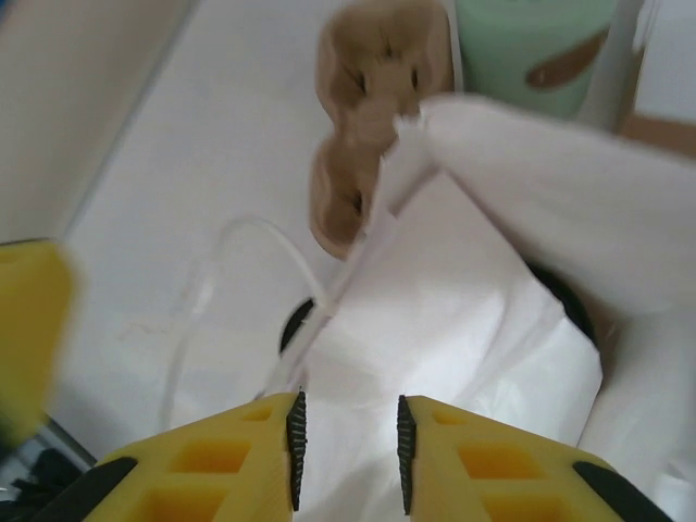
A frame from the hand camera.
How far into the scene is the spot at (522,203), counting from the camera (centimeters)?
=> Its depth is about 15.7 cm.
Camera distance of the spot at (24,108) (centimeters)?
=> Roughly 50.5 cm from the viewpoint.
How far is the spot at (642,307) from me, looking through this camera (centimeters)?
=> The camera is 20.7 cm from the spot at (642,307).
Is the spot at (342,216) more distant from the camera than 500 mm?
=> No
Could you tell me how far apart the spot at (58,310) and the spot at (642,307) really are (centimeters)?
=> Just about 23.8 cm.
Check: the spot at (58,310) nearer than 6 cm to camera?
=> No
